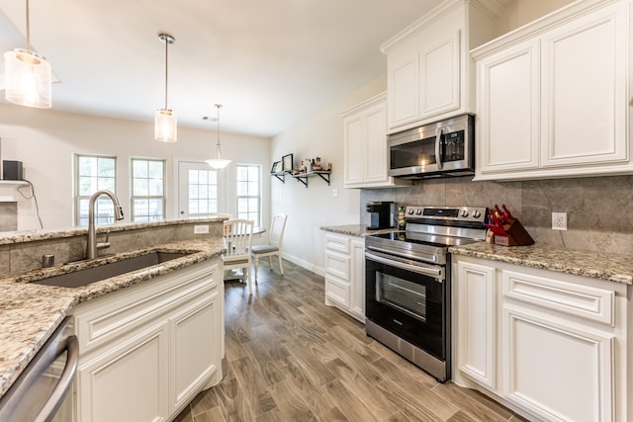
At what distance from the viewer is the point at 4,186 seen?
151 inches

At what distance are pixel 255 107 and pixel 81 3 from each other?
7.58 feet

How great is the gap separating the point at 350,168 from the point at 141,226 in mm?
2151

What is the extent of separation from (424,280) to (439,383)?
2.27ft

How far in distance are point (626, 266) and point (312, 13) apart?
2.50 m

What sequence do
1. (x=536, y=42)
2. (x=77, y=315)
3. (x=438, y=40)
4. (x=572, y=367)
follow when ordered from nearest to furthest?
1. (x=77, y=315)
2. (x=572, y=367)
3. (x=536, y=42)
4. (x=438, y=40)

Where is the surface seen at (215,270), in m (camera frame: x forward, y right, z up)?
(1.77, -0.66, -0.39)

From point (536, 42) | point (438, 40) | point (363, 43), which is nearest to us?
point (536, 42)

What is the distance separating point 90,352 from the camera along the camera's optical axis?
1048 millimetres

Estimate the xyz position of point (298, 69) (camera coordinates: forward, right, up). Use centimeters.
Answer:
(299, -20, 157)

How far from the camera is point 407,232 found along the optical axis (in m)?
2.60

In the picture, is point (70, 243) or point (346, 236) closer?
point (70, 243)

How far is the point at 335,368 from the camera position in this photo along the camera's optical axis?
200 centimetres

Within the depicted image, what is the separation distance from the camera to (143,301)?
1.25 metres

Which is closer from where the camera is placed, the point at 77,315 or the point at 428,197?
the point at 77,315

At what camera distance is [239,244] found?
3.61 m

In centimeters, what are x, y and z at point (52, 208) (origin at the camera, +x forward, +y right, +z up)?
(420, -410, 5)

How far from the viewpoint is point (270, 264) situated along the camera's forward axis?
466 centimetres

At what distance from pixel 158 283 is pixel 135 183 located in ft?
14.5

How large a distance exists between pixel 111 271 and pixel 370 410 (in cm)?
174

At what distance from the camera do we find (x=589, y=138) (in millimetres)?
1465

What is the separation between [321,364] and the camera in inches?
80.7
